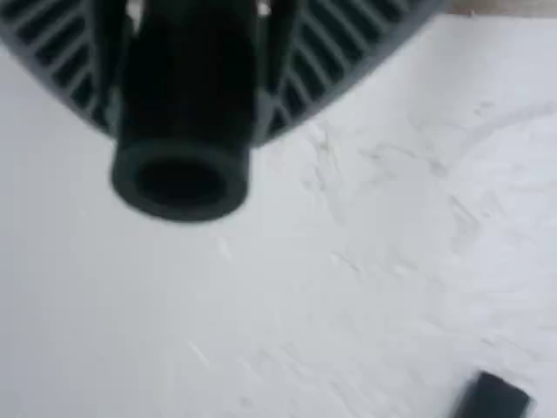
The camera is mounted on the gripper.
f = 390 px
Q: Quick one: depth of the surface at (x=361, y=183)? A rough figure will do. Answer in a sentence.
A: The estimated depth of the surface at (x=361, y=183) from the camera is 26 centimeters.
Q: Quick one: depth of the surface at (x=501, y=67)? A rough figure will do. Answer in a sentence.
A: The estimated depth of the surface at (x=501, y=67) from the camera is 25 centimeters.
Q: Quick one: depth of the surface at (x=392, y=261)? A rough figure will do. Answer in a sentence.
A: The estimated depth of the surface at (x=392, y=261) from the camera is 26 centimeters.
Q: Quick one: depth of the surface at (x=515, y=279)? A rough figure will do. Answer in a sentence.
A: The estimated depth of the surface at (x=515, y=279) from the camera is 26 centimeters.
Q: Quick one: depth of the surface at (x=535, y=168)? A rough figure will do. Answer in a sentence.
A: The estimated depth of the surface at (x=535, y=168) from the camera is 26 centimeters.
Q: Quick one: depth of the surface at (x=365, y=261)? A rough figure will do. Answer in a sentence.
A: The estimated depth of the surface at (x=365, y=261) from the camera is 27 centimeters.
